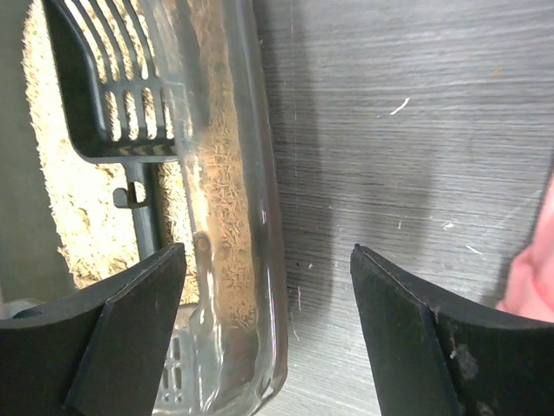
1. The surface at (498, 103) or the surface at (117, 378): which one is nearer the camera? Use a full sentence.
Between the surface at (498, 103) and the surface at (117, 378), the lens is nearest to the surface at (117, 378).
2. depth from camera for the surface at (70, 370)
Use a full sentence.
The range from the camera to the surface at (70, 370) is 6 centimetres.
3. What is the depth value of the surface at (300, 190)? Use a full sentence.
The camera's distance to the surface at (300, 190) comes out to 23 centimetres.
